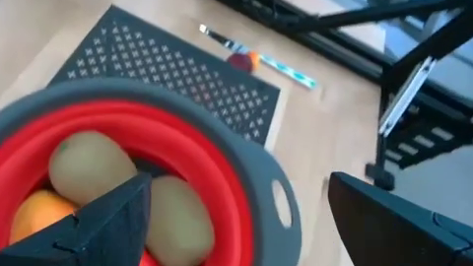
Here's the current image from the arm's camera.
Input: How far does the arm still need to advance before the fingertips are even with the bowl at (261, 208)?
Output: Approx. 8.8 cm.
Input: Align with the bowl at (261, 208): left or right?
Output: Right.
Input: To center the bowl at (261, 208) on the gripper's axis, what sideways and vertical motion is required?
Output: 2.5 cm to the right; 6.9 cm down.
